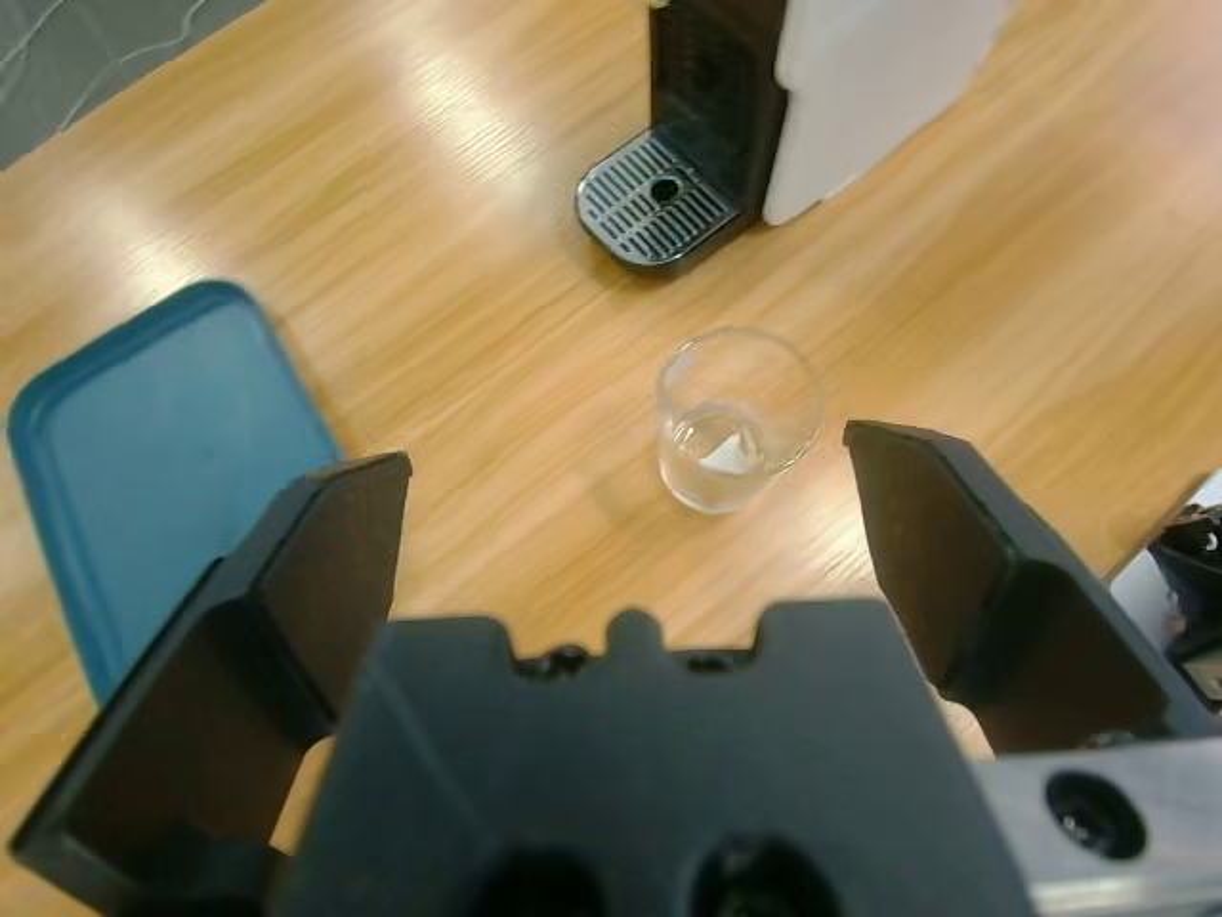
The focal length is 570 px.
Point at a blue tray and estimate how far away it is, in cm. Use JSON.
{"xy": [155, 440], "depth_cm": 33.9}
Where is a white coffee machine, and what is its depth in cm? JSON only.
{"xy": [783, 96], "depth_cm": 26.8}
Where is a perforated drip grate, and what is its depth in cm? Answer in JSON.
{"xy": [646, 205], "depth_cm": 34.0}
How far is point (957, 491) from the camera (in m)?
0.084
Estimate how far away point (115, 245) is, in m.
0.377
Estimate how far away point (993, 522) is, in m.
0.077
